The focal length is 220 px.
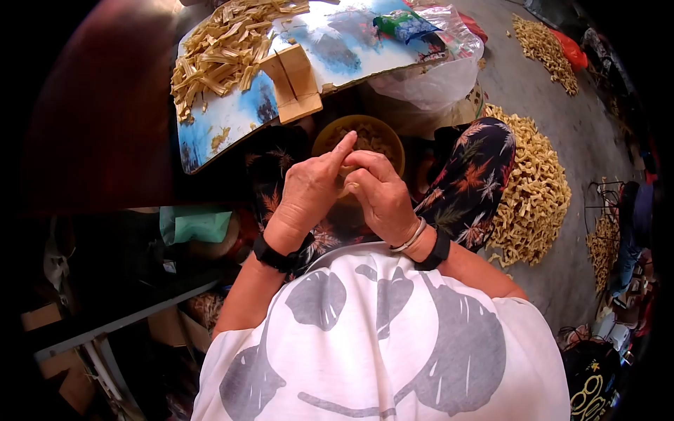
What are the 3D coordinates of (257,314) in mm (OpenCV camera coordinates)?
(-109, 118, 269)

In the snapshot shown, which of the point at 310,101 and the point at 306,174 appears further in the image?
the point at 310,101

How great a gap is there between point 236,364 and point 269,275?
12.6cm

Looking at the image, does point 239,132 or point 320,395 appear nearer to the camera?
point 320,395

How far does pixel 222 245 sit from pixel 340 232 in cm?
55.5

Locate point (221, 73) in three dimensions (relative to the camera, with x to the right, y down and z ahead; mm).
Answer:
(-236, -322, 311)

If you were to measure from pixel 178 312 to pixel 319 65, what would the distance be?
2.697 feet

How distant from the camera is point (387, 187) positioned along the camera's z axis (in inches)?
9.94

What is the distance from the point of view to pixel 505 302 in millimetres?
212

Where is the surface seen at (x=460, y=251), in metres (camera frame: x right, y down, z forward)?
(0.179, 0.033, 0.276)

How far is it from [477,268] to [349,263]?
0.618ft

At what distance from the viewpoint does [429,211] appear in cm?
40.2

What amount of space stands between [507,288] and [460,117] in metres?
0.53

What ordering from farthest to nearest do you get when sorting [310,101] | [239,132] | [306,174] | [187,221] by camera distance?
[187,221], [239,132], [310,101], [306,174]

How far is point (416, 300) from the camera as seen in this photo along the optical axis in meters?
0.20

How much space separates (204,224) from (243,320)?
0.50 m

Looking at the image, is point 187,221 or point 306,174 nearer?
point 306,174

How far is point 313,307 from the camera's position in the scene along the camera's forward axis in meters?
0.21

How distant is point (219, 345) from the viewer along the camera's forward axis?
217mm

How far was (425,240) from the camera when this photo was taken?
11.07 inches

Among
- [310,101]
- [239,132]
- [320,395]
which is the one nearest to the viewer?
[320,395]

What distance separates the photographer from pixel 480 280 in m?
0.25

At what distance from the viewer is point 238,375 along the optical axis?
0.582 ft
